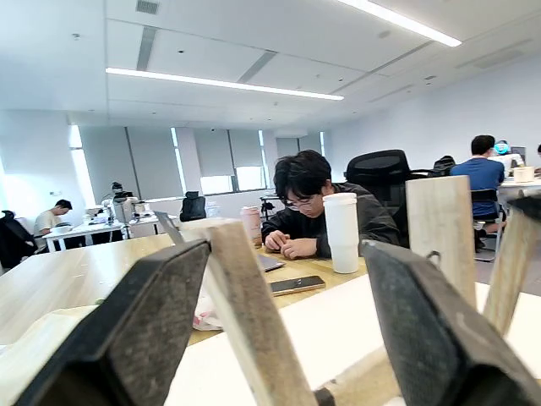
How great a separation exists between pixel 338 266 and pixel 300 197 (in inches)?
11.99

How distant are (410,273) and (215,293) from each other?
68 millimetres

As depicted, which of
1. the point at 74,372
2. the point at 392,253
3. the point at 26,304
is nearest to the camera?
the point at 74,372

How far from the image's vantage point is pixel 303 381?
0.104 m

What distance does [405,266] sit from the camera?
6.8 cm

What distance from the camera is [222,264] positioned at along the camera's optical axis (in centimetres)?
9.5

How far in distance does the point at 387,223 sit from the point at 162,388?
804mm

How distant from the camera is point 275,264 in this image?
0.770 m

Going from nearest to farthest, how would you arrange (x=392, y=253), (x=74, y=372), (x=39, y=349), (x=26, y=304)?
(x=74, y=372), (x=392, y=253), (x=39, y=349), (x=26, y=304)

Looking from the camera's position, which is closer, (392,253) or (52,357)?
(52,357)

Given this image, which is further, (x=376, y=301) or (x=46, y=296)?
(x=46, y=296)

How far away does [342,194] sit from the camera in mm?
623

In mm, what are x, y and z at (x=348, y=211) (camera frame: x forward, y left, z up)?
(616, -169, 26)

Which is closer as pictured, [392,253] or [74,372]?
[74,372]

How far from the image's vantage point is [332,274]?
2.141 feet

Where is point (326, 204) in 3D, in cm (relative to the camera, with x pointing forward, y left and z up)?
(63.4, -12.0, 4.6)

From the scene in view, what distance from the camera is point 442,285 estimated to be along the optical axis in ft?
0.206

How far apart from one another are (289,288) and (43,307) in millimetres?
561

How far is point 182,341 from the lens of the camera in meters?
0.076

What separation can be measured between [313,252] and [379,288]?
2.442 feet

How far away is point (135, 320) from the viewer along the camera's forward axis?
0.056 m

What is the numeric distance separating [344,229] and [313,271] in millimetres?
151

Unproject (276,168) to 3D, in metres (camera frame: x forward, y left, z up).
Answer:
(0.903, 0.005, 0.191)
